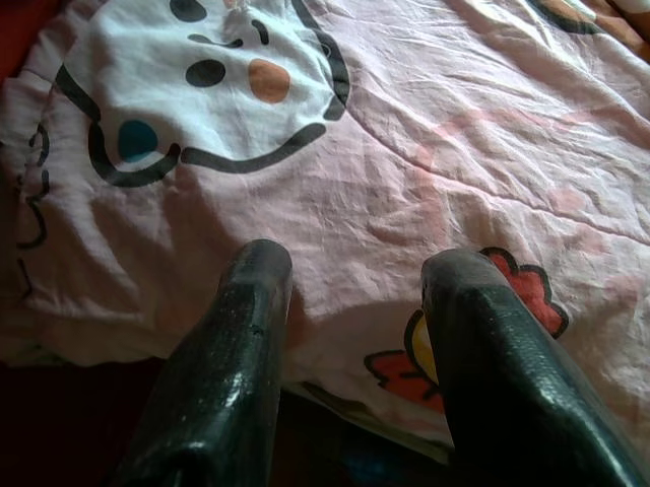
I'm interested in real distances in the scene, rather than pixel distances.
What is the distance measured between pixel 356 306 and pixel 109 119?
0.581 ft

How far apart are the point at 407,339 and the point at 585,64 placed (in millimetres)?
230

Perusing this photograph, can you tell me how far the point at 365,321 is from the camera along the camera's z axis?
213 millimetres

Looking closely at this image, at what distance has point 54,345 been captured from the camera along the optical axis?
26.5 centimetres

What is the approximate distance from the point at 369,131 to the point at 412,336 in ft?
0.39

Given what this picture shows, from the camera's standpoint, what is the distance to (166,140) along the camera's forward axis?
0.23 m

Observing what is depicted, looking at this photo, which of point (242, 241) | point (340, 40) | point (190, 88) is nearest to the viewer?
point (242, 241)

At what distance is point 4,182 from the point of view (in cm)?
26.9

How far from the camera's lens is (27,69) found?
288 millimetres

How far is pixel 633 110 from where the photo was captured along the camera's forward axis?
10.11 inches

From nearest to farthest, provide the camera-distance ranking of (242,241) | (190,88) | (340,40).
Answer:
(242,241), (190,88), (340,40)

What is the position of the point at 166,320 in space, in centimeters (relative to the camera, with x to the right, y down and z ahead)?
(-9.4, 4.5, 23.9)

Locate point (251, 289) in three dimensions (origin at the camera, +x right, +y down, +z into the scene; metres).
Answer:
(-0.013, 0.008, 0.072)

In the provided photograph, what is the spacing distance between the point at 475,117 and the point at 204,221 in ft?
0.57

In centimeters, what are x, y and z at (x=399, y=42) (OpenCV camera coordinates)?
(5.0, -13.8, 27.8)

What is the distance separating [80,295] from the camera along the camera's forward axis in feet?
0.79

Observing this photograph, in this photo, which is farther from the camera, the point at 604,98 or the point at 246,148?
the point at 604,98

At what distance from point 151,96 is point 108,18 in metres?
0.07

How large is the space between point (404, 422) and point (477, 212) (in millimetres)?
136

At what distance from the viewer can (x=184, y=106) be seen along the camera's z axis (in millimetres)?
233

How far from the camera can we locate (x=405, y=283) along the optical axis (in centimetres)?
21.0

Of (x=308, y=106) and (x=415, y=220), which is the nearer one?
(x=415, y=220)

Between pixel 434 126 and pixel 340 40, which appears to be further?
pixel 340 40
